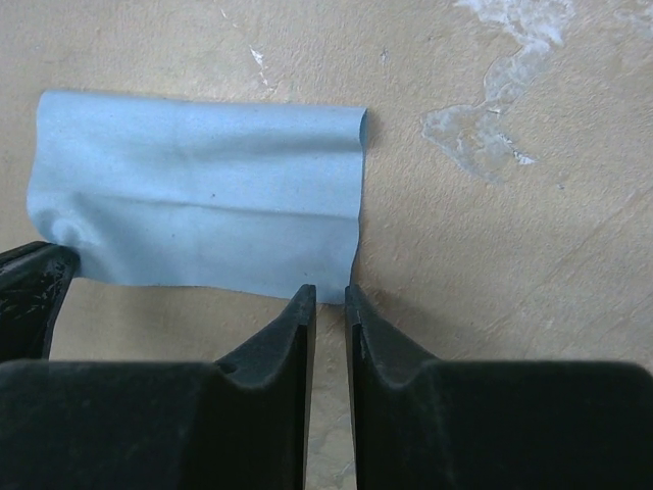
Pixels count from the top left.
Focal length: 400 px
measured depth of point (83, 388) (m)	0.033
distance from camera to point (384, 27) (m)	0.131
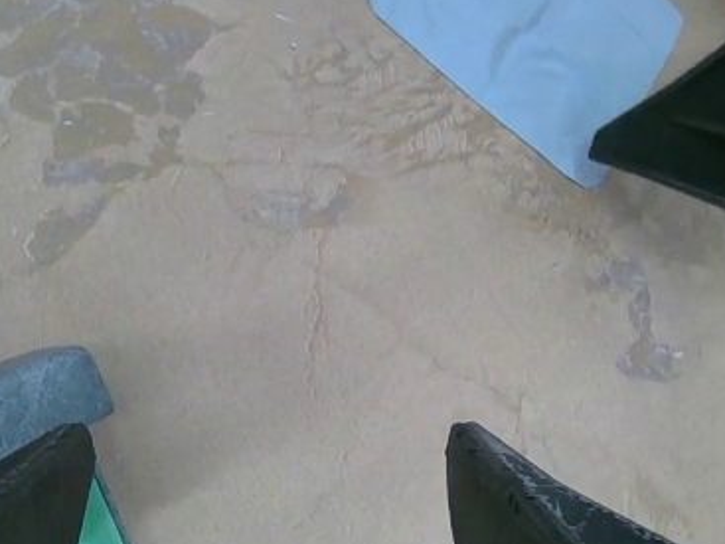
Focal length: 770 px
measured depth of point (666, 28) (m)	0.407
distance from camera to point (490, 20) (m)	0.356
